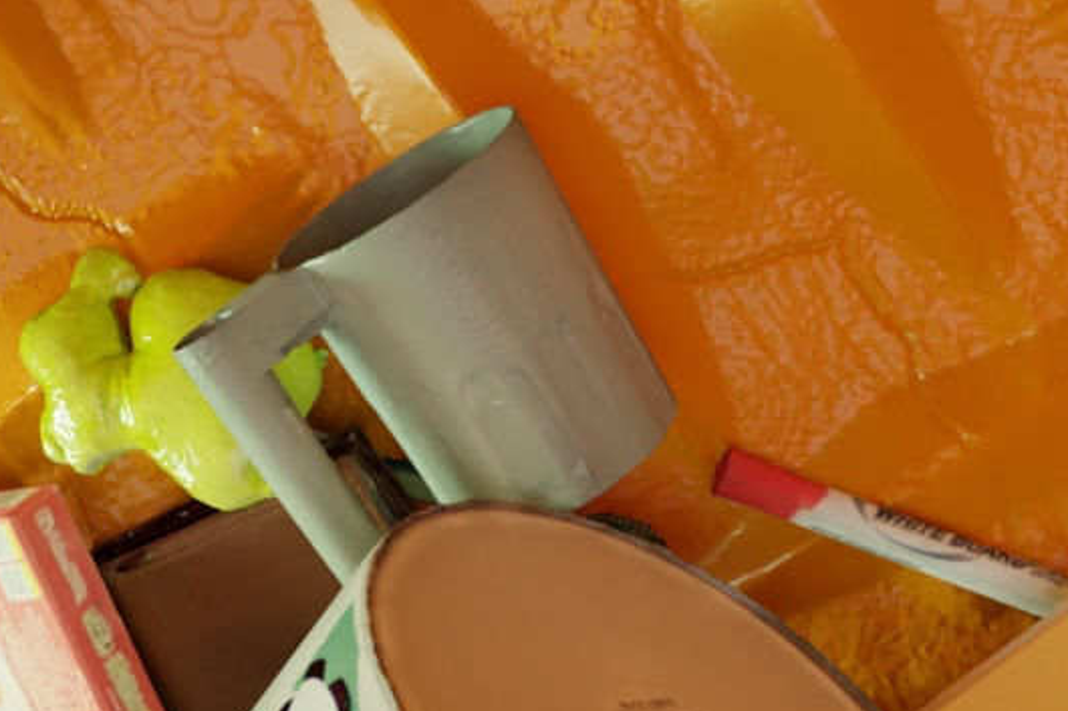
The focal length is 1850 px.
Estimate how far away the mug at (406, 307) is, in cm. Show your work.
Opposite edges: (259, 473), (594, 250)
Actual span ≈ 12.0 cm
Apparent span = √((594 - 259)² + (473 - 250)²) = 402 px
Distance from the camera = focal length × actual span / apparent span = 1850 × 12.0 / 402 = 55.2 cm
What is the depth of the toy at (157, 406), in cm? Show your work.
Opposite edges: (19, 334), (310, 410)
Actual span ≈ 9.5 cm
Apparent span = √((310 - 19)² + (410 - 334)²) = 301 px
Distance from the camera = focal length × actual span / apparent span = 1850 × 9.5 / 301 = 58.4 cm
